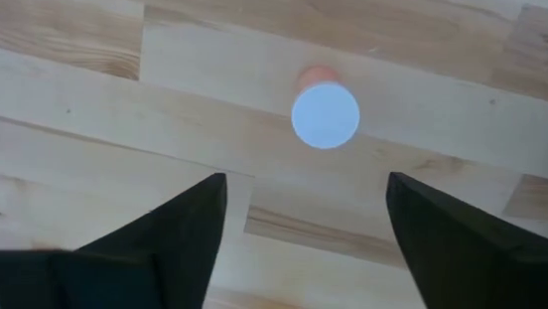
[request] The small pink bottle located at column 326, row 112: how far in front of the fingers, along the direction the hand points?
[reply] 0.028 m.
